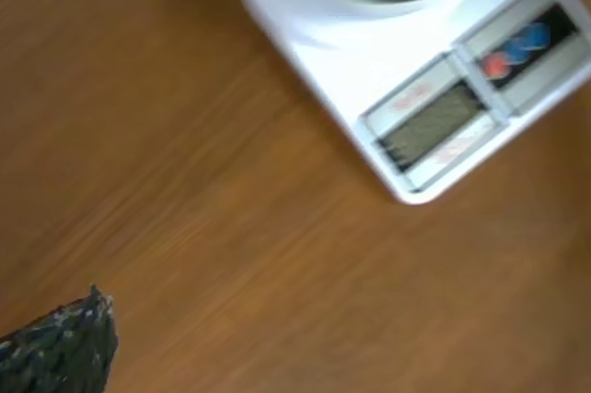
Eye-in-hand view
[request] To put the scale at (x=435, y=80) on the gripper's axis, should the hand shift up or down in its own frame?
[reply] down
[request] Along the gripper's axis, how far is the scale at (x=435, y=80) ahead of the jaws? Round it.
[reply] ~22 centimeters
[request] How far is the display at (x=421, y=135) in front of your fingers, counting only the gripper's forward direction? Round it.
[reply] ~21 centimeters
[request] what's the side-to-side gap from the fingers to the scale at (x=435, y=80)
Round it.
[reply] right: 4 centimeters
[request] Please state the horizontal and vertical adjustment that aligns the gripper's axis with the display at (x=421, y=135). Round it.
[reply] right: 3 centimeters; down: 6 centimeters
